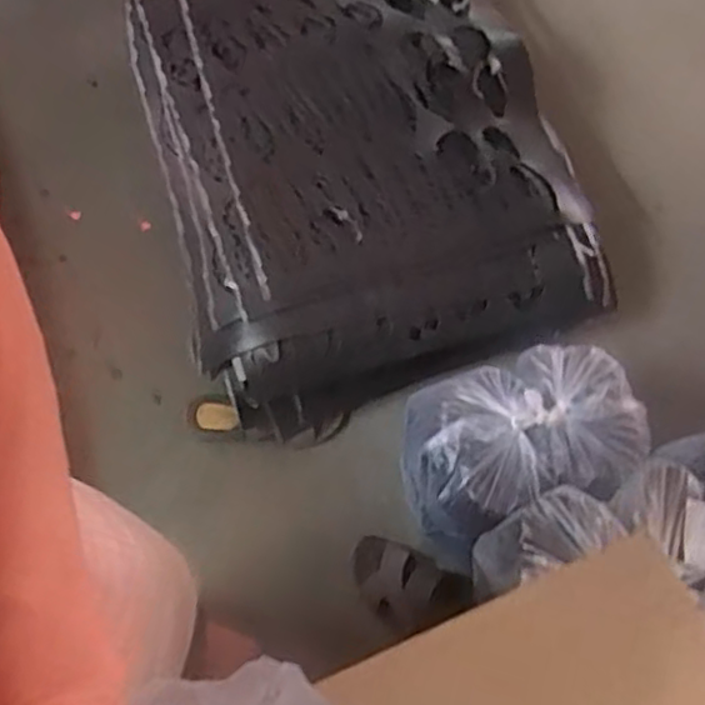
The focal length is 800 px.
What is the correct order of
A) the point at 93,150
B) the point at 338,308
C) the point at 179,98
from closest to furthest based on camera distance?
the point at 338,308, the point at 179,98, the point at 93,150

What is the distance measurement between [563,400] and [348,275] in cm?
39.6

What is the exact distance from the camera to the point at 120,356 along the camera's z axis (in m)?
1.398

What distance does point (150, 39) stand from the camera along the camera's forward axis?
1543 mm

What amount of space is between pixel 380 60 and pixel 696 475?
94.4 centimetres

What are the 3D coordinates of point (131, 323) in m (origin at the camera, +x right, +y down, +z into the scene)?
(-0.392, -0.050, 1.411)

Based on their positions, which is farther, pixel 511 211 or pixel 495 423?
pixel 511 211

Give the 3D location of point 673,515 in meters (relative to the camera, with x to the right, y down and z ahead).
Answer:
(0.326, 0.167, 0.815)

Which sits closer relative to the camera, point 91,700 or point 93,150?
point 91,700

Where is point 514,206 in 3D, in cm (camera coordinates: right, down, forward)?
(27.1, -24.3, 136.4)

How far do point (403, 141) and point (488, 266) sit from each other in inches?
10.83

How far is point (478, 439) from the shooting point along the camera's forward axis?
3.561 feet

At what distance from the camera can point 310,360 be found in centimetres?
127.3

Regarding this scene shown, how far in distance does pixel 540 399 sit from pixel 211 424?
1.816 feet

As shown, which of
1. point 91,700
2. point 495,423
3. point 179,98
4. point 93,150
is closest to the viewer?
point 91,700

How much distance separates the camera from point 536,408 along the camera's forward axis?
1.102m

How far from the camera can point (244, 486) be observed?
130.8 centimetres

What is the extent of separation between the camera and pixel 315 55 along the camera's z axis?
1.455 metres

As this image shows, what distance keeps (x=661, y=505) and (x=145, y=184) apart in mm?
1152

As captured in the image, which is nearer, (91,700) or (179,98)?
(91,700)

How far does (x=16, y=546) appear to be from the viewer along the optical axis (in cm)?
30.1

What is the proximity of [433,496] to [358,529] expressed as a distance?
0.198m

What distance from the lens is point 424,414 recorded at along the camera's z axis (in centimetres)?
113.2
